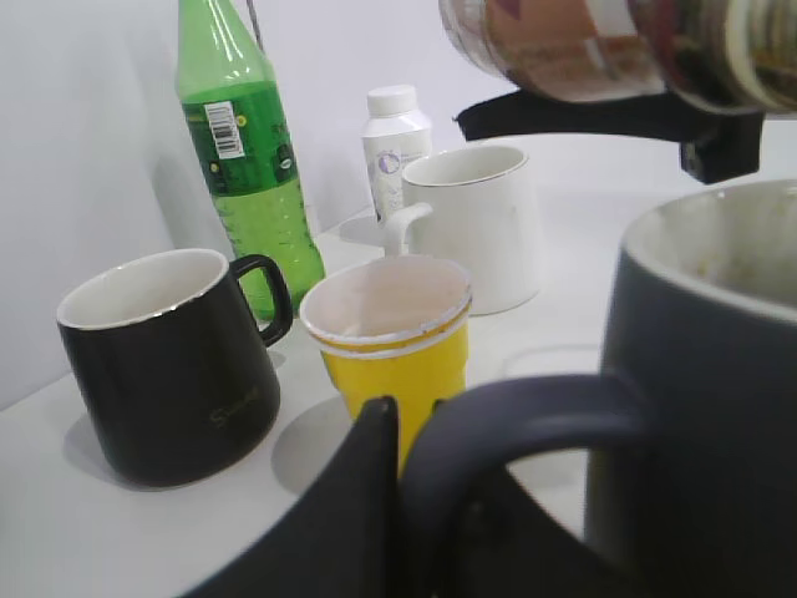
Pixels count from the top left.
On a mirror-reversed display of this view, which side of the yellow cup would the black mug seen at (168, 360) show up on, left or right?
right

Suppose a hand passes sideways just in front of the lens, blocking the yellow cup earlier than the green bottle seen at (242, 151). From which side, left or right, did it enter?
right

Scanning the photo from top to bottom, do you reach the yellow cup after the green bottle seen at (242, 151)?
yes

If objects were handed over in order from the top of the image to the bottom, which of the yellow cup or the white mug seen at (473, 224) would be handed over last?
the yellow cup

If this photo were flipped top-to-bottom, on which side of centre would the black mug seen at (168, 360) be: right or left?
left

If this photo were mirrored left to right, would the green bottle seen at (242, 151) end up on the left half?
no

